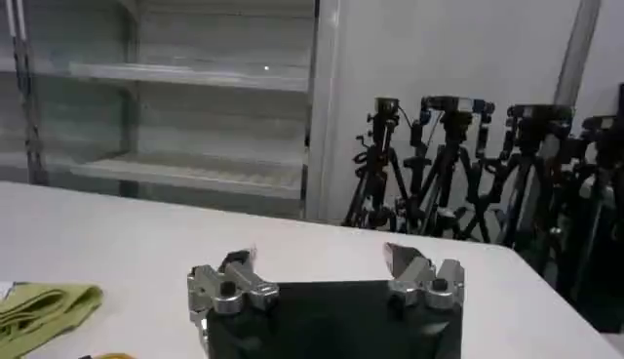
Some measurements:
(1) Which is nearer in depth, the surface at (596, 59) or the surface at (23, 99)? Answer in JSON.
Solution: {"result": "surface at (23, 99)"}
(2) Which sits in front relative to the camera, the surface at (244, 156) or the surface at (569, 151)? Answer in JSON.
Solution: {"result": "surface at (569, 151)"}
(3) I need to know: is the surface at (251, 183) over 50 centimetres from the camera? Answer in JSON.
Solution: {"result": true}
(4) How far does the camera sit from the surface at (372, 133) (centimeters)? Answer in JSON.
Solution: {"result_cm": 121}
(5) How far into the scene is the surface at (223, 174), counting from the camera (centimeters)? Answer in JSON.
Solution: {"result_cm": 126}
